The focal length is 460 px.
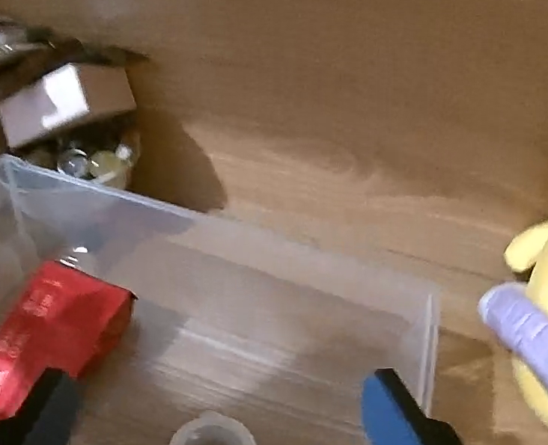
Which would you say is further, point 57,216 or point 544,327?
point 57,216

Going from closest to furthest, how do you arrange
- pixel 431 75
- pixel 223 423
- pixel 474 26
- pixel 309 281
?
1. pixel 223 423
2. pixel 309 281
3. pixel 474 26
4. pixel 431 75

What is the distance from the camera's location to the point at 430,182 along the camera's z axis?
0.314m

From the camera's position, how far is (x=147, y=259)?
0.250 meters

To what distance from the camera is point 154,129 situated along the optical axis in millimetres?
344

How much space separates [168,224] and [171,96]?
0.136 meters

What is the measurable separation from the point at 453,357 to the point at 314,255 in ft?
0.430

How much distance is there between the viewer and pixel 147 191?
1.224 ft

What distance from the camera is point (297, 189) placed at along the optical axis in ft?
1.126

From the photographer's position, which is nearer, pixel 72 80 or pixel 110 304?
pixel 110 304

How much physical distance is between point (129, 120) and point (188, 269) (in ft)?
0.497

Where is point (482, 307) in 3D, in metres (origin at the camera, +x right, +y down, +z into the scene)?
(0.126, 0.048, 0.255)

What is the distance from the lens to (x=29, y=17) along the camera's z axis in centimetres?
31.1

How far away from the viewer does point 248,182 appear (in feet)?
1.149

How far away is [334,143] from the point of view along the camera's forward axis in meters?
0.318

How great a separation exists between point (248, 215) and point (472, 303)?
0.185 m

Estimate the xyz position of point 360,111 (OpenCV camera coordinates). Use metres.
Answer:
(0.059, -0.075, 0.301)
